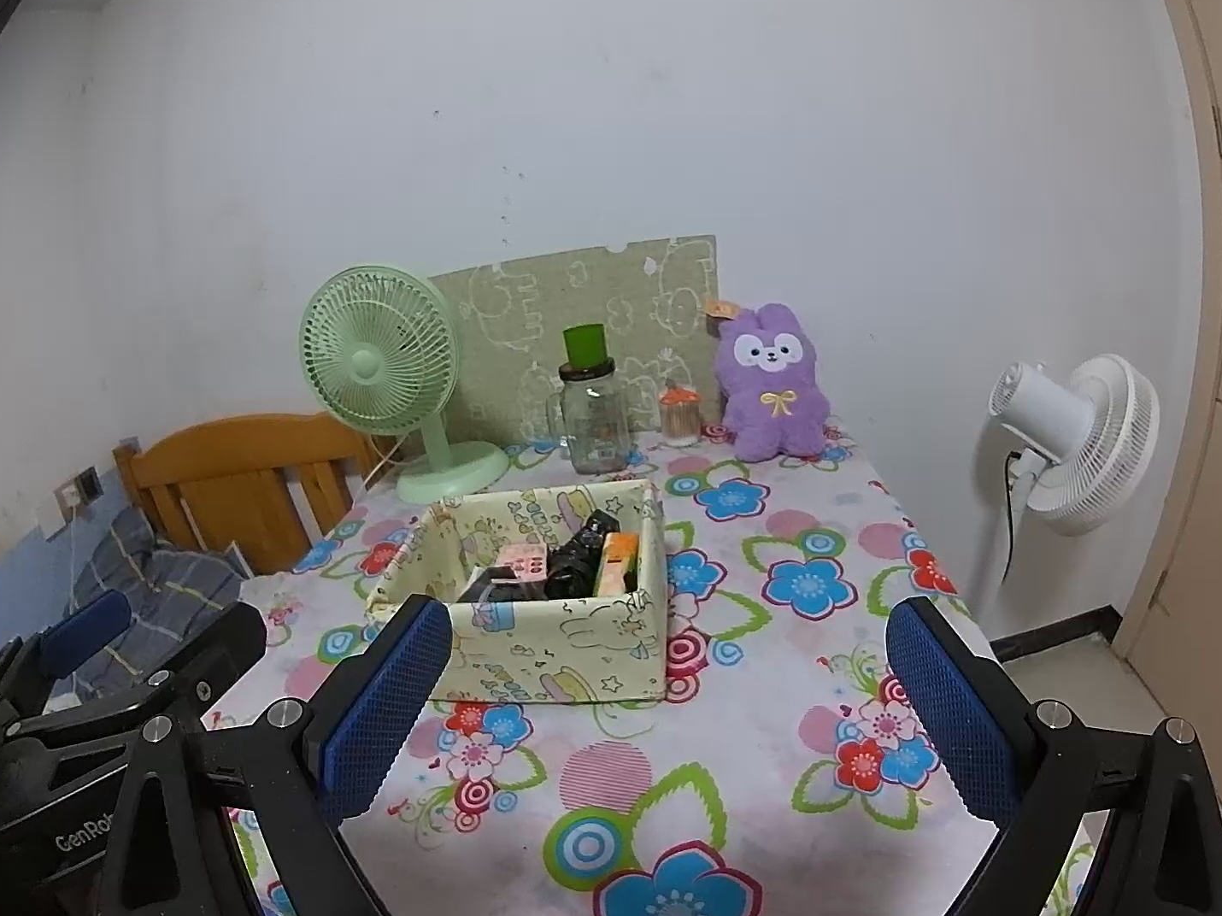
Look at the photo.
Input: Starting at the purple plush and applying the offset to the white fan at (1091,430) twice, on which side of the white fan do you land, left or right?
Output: right
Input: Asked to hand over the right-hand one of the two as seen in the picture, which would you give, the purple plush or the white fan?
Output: the white fan
